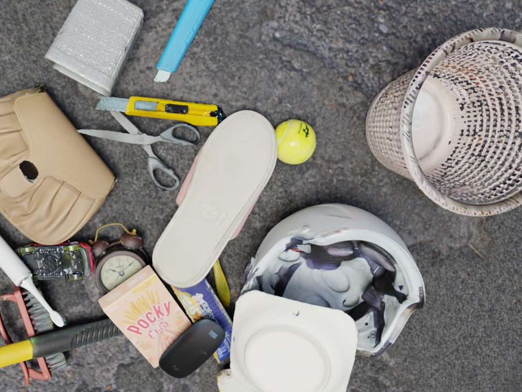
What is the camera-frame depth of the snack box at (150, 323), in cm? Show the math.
Edges: (105, 294), (158, 366)
Real size across the view ≈ 12.8 cm
Apparent size = √((158 − 105)² + (366 − 294)²) = 89 px
Focal length ≈ 500 px
Distance = focal length × real size ÷ apparent size = 500 × 12.8 ÷ 89 = 71.9 cm
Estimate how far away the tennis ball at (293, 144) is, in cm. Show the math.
Edges: (295, 119), (295, 164)
Real size across the view ≈ 6.7 cm
Apparent size = 164 − 119 = 45 px
Distance = focal length × real size ÷ apparent size = 500 × 6.7 ÷ 45 = 74.4 cm
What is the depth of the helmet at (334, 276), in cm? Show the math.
Edges: (270, 229), (421, 308)
Real size across the view ≈ 24.2 cm
Apparent size = √((421 − 270)² + (308 − 229)²) = 170 px
Distance = focal length × real size ÷ apparent size = 500 × 24.2 ÷ 170 = 71.2 cm
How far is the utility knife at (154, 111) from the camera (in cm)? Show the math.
Edges: (98, 103), (225, 117)
Real size across the view ≈ 17.7 cm
Apparent size = √((225 − 98)² + (117 − 103)²) = 128 px
Distance = focal length × real size ÷ apparent size = 500 × 17.7 ÷ 128 = 69.1 cm
